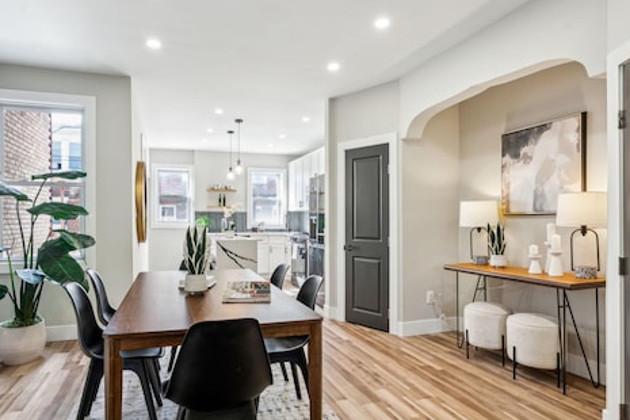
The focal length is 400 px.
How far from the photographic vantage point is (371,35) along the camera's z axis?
3264mm

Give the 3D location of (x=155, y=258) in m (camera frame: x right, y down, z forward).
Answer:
(-3.33, 1.00, 8.05)

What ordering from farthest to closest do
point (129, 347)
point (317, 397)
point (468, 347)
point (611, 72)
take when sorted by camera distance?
point (468, 347) > point (611, 72) > point (317, 397) > point (129, 347)

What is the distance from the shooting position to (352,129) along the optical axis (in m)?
4.80

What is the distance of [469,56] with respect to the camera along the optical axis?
11.2 ft

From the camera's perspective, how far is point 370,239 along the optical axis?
4.58 meters

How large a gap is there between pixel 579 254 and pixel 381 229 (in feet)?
5.95

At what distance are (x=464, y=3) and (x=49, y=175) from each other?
3463mm

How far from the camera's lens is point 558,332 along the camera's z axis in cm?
313

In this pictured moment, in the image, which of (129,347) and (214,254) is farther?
(214,254)

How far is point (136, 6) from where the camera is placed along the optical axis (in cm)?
267

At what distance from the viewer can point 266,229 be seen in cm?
893

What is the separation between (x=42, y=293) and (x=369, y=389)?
10.7 ft

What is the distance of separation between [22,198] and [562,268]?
14.3 ft

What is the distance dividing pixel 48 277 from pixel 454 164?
409cm

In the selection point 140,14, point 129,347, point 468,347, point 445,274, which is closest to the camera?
point 129,347

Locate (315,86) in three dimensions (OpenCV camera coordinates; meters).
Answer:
(-0.01, -1.39, 4.47)

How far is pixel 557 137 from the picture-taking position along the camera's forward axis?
346 centimetres

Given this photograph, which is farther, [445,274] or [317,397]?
[445,274]

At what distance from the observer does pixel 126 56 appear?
11.5 ft

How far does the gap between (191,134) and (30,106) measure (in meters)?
3.15

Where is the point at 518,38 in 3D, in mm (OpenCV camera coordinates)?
(1454, -1231, 2958)

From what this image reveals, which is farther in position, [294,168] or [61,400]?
[294,168]
